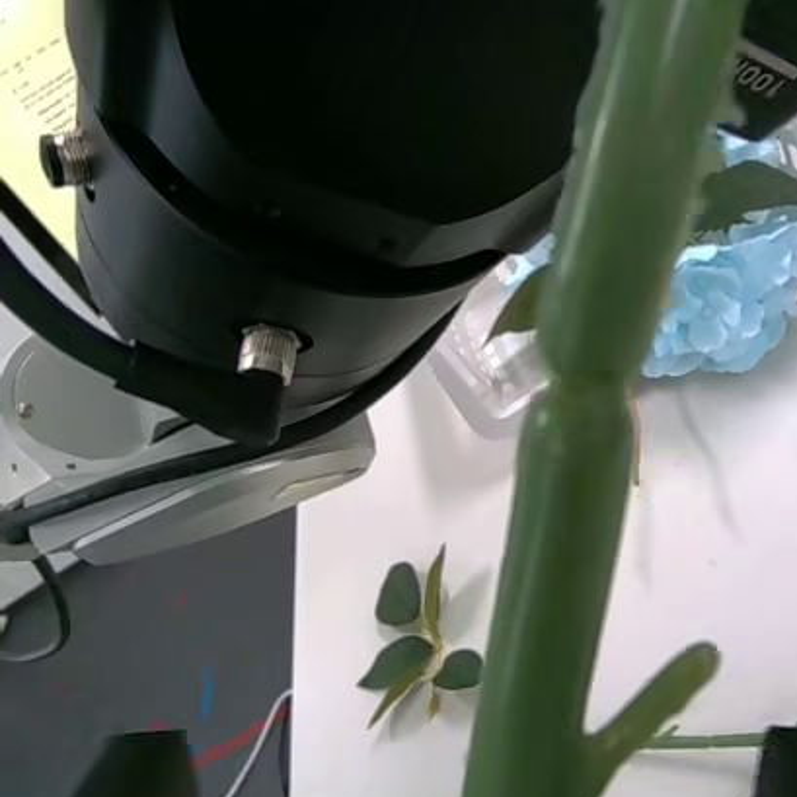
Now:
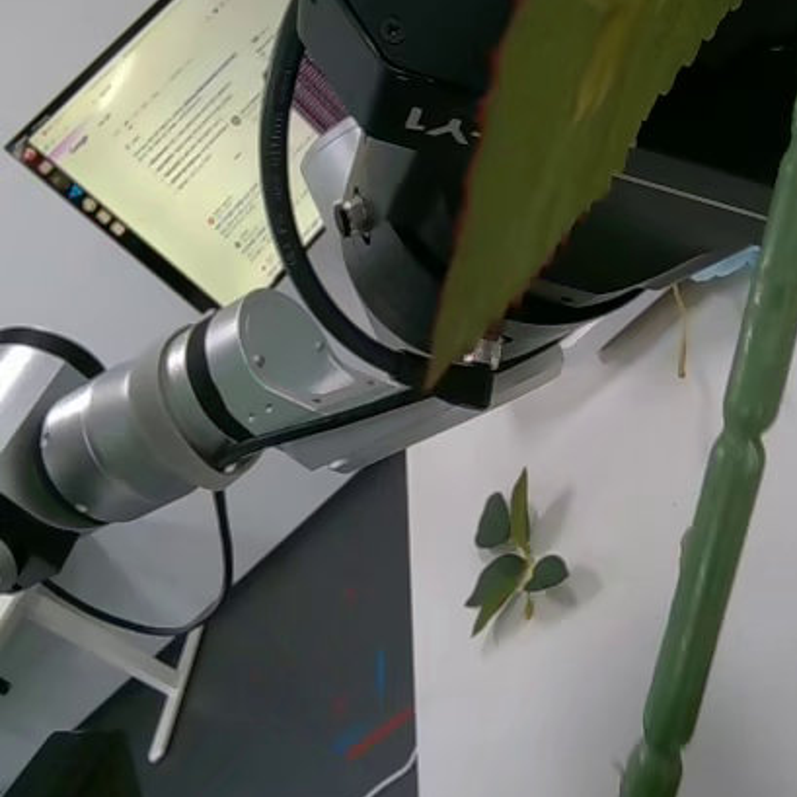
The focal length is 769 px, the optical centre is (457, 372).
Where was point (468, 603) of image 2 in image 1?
[361, 683]
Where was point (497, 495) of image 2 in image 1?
[406, 566]
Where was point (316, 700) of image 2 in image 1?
[132, 717]
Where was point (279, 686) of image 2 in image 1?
[92, 697]
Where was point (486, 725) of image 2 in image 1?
out of view
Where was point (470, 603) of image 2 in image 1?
[364, 683]
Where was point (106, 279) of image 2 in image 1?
out of view
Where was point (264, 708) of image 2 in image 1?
[70, 719]
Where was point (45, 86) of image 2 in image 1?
out of view
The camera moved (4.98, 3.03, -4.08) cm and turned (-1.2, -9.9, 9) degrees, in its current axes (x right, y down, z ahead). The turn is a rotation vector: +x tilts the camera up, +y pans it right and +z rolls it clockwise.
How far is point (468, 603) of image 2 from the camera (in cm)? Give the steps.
Same point in image 1: (361, 683)
Lens distortion: small
Without the rotation = (361, 683) rotated by (1.2, 9.9, -9) degrees = (542, 665)
Parallax in x = 542 - 468 = 74 px
Pixels from centre = 542 - 457 = 85 px
Depth = (focal length · move right - pixels from centre · move ahead) / parallax = (769 · 4.98 - 85 · (-4.08)) / 74 = (3829.62 - (-346.8)) / 74 = 4176.42 / 74 = 56.4 cm
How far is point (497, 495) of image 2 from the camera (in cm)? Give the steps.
Same point in image 1: (406, 566)
Lens distortion: small
Without the rotation = (406, 566) rotated by (1.2, 9.9, -9) degrees = (569, 545)
Parallax in x = 569 - 497 = 72 px
Pixels from centre = 569 - 457 = 112 px
Depth = (focal length · move right - pixels from centre · move ahead) / parallax = (769 · 4.98 - 112 · (-4.08)) / 72 = (3829.62 - (-456.96)) / 72 = 4286.58 / 72 = 59.5 cm
